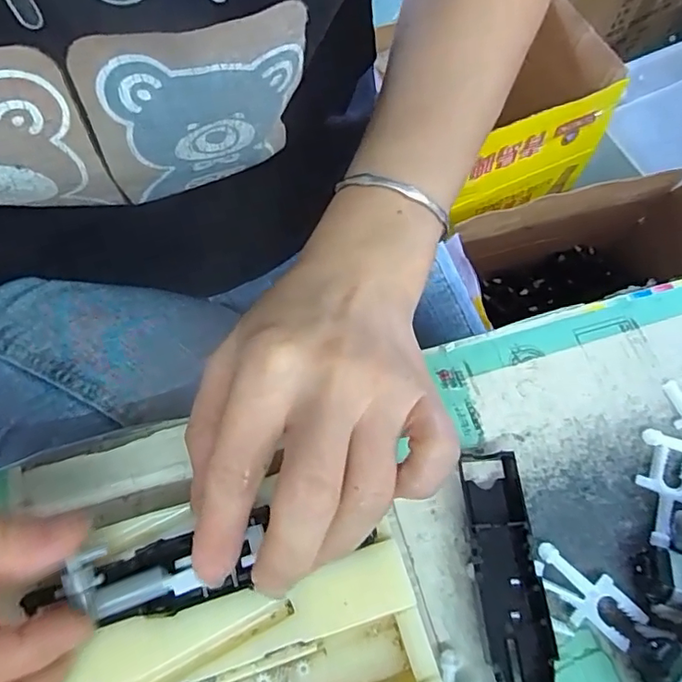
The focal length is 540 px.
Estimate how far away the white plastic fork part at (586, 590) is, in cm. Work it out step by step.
Edge pixels: (538, 546), (646, 624)
Real size ≈ 5.0 cm
Size in the image = sqrt((646 - 538)^2 + (624 - 546)^2) = 133 px
Distance from the camera = focal length * real size / size in the image = 540 * 5.0 / 133 = 20.3 cm
